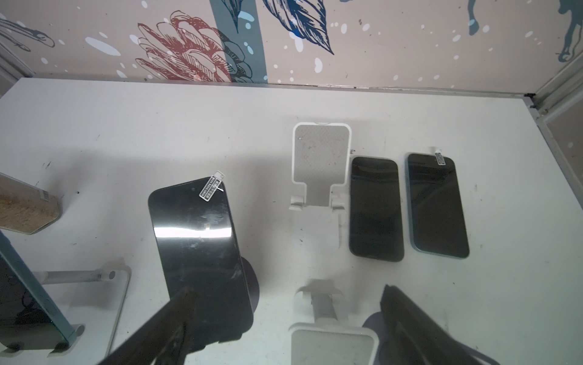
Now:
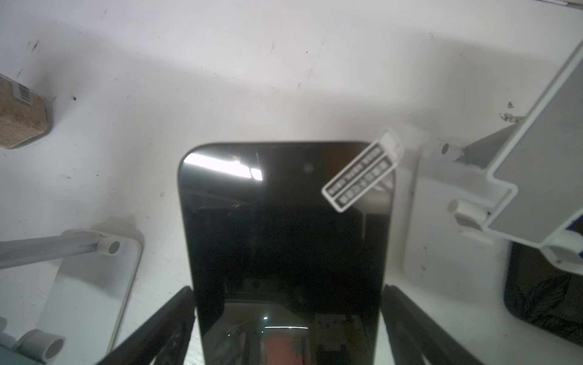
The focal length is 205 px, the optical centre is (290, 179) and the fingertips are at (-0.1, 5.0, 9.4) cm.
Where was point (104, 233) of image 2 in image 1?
[104, 269]
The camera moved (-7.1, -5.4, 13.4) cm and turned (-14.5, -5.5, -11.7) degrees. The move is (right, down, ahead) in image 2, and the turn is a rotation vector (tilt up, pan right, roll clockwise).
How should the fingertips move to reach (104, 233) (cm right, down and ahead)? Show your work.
In image 1: (104, 269)
Lens distortion: small
Without the rotation = (104, 269) rotated by (14.5, 5.5, 11.7) degrees = (138, 176)
Disparity in y = 176 − 233 = -57 px
Pixels from centre = 176 − 179 = -3 px
Depth = (focal length × move down − pixels from centre × move ahead) ÷ disparity = (205 × (-5.4) − (-3) × 13.4) ÷ (-57) = (-1107 − (-40.2)) ÷ (-57) = -1066.8 ÷ (-57) = 18.7 cm
Right of the camera ≈ -17.0 cm
Down from the camera ≈ 4.6 cm
From the fingertips = (right, down, depth) − fingertips = (-17.0, 4.6, 18.7) − (-0.1, 5.0, 9.4) = (-16.9, -0.4, 9.3) cm
Is that point where the fingertips would close? no
